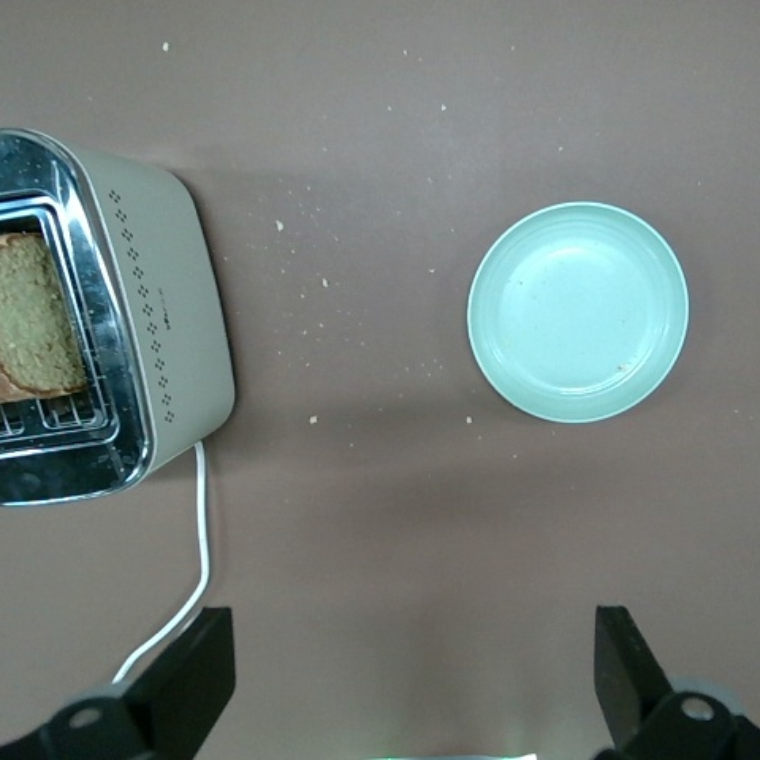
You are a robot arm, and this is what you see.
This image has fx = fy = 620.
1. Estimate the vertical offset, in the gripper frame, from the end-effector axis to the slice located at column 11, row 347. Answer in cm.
up: 6.8cm
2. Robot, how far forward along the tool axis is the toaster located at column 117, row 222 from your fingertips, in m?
0.265m
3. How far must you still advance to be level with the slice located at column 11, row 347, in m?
0.217m
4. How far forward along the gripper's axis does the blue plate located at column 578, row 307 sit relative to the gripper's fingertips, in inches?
16.3in
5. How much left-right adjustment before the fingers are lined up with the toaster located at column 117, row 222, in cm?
left: 22.0cm
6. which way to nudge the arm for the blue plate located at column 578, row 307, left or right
right
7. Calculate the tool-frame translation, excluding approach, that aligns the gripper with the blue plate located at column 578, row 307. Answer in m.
right: 0.124m, up: 0.099m
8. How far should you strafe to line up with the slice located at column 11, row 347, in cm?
left: 26.4cm
